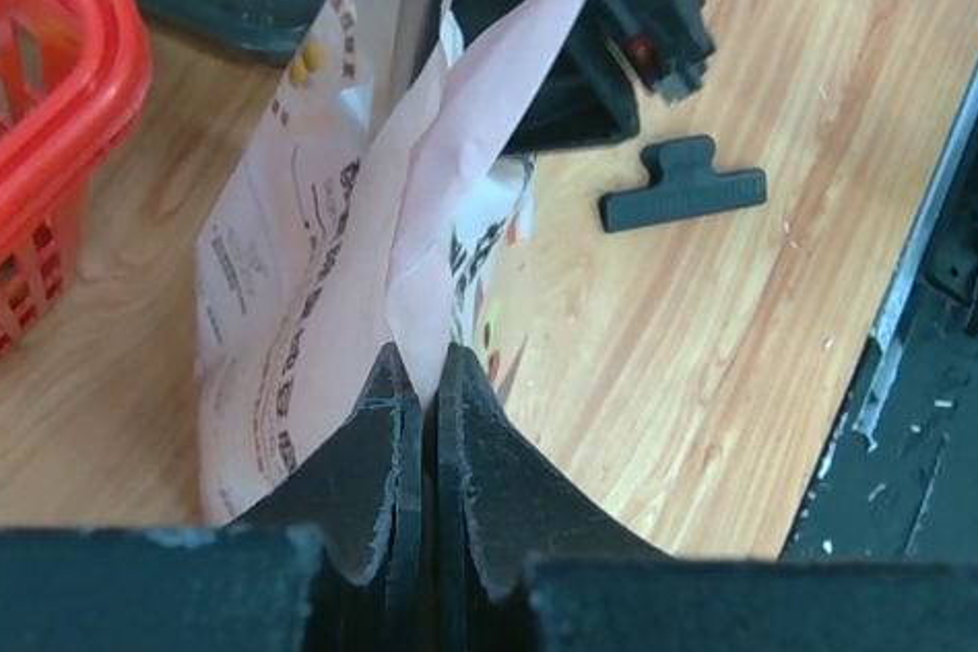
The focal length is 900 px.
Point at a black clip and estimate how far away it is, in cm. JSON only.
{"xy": [688, 190], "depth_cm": 48.2}
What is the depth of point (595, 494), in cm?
44.6
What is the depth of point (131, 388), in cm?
40.3
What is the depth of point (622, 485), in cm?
45.0
